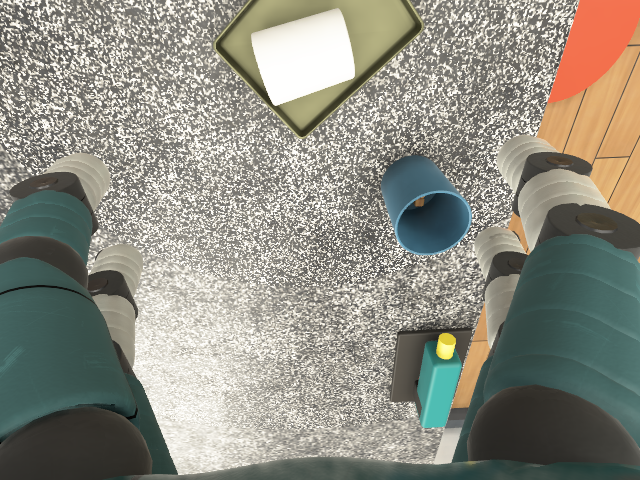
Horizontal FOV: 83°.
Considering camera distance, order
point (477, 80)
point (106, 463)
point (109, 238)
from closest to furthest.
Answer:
point (106, 463) → point (477, 80) → point (109, 238)

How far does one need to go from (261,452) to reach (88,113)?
0.856 metres

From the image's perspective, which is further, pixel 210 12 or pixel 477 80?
pixel 477 80

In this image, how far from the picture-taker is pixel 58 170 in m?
0.107

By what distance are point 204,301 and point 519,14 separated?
0.588 m

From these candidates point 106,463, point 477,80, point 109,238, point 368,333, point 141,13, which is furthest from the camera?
point 368,333

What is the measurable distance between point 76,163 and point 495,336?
0.136 metres

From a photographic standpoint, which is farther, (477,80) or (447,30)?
(477,80)

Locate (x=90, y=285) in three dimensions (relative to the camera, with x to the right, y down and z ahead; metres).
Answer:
(-0.075, 0.015, 0.119)

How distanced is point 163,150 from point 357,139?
0.250 meters

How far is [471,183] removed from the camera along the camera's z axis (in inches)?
20.27

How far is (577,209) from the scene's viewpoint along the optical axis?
0.259 ft

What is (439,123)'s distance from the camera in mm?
464

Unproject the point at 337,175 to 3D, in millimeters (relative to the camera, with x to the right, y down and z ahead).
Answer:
(24, -88, 499)

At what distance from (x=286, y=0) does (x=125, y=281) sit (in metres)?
0.369

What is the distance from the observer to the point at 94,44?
1.307 feet

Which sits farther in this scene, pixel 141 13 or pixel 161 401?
pixel 161 401

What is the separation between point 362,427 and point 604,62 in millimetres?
1300

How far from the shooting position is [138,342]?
674 mm

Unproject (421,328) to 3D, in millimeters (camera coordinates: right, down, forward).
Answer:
(190, 166, 684)

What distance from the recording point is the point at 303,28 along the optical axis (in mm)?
347

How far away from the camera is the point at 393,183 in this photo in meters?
0.457

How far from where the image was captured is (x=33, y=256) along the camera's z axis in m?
0.072
